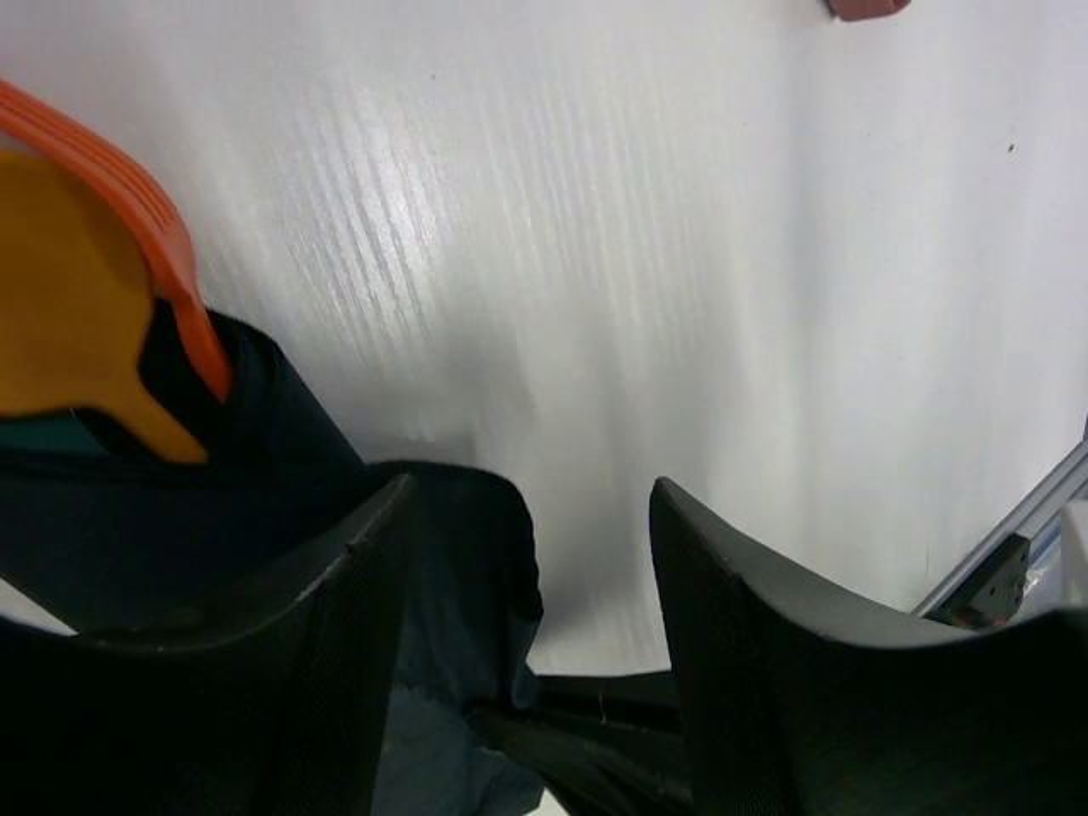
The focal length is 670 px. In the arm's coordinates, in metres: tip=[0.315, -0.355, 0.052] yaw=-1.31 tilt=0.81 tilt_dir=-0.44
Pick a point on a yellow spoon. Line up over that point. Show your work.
Yellow spoon: at (77, 305)
Spot straight below the gripper: (455, 448)
Error right in the picture ≈ -0.077 m
Error up in the picture ≈ 0.045 m
Picture right, in the arm's axes = (cos(yaw), sin(yaw)) = (cos(-1.31), sin(-1.31)) = (0.258, -0.966)
Picture up, in the arm's axes = (-sin(yaw), cos(yaw)) = (0.966, 0.258)
Move = error right · picture right + error up · picture up = -0.077 · (0.258, -0.966) + 0.045 · (0.966, 0.258) = (0.024, 0.086) m
Target = tip + move = (0.315, -0.355) + (0.024, 0.086) = (0.339, -0.269) m
Length of the move = √(0.024² + 0.086²) = 0.089 m
Lined up already (within 0.02 m)? 0.089 ≥ 0.02, so no
